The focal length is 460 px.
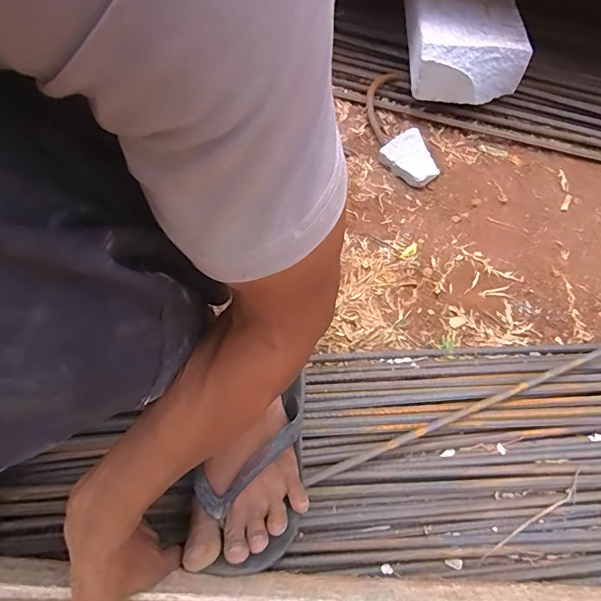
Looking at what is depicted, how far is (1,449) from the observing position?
21.3 cm

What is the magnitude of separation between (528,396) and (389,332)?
0.20 meters

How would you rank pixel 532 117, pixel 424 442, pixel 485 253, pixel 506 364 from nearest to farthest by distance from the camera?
pixel 424 442 < pixel 506 364 < pixel 485 253 < pixel 532 117

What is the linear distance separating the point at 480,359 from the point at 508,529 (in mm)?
207

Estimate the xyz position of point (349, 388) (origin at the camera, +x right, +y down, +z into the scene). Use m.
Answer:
(0.064, 0.109, 0.567)

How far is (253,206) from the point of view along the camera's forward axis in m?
0.18

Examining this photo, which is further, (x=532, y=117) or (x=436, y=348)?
(x=532, y=117)

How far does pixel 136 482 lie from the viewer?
31.5 cm

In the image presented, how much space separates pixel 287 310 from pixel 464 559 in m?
0.39

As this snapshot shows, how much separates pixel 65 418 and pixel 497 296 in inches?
24.17

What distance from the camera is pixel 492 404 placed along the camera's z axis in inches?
21.20

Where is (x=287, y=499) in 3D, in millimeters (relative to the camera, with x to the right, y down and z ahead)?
(-10, 196, 458)

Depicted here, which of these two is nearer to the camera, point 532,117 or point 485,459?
point 485,459

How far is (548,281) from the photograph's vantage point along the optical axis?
27.21 inches

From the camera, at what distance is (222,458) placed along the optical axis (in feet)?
1.51

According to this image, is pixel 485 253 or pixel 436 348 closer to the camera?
pixel 436 348

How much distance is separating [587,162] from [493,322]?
44.1 centimetres

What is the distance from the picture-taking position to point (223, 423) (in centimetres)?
29.6

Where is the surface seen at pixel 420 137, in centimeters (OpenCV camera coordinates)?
(23.0, -30.7, 84.1)

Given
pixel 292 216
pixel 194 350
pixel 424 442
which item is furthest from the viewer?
pixel 424 442

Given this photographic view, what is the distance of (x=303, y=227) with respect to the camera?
204 mm

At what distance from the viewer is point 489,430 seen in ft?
1.75

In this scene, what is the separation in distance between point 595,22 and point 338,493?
103.5 centimetres
